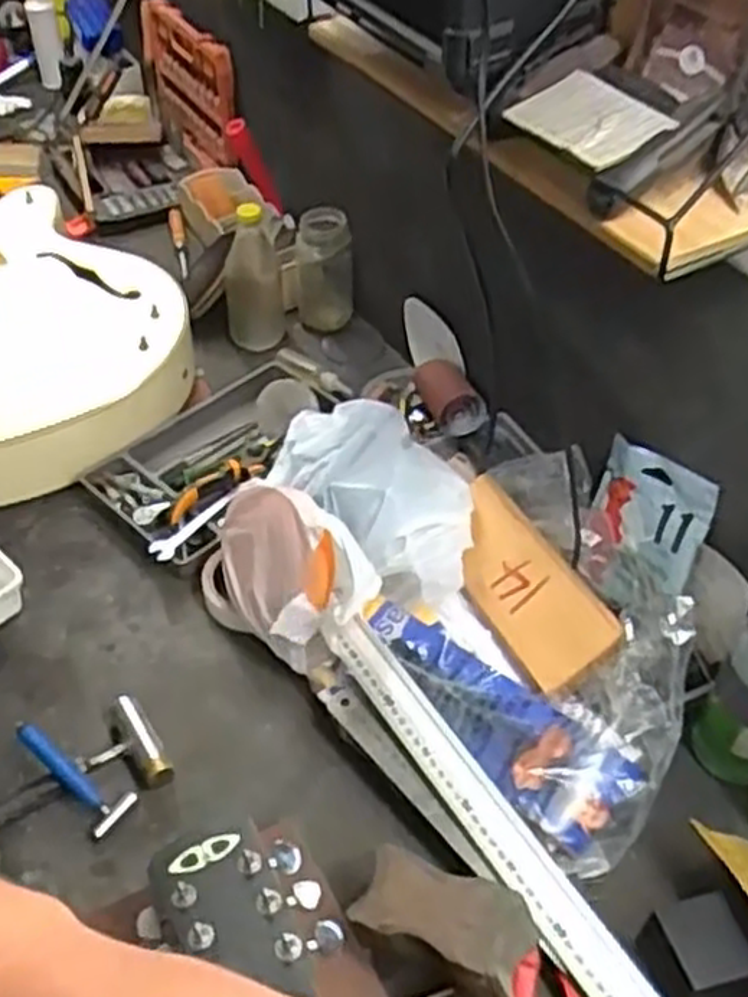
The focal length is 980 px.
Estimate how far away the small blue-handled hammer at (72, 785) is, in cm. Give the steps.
Edge pixels: (22, 723), (106, 837)
Actual span parallel to the image plane ≈ 10.9 cm
Span in the image = √((106 - 22)² + (837 - 723)²) = 142 px
Depth = focal length · actual span / span in the image = 980 · 10.9 / 142 = 75.2 cm
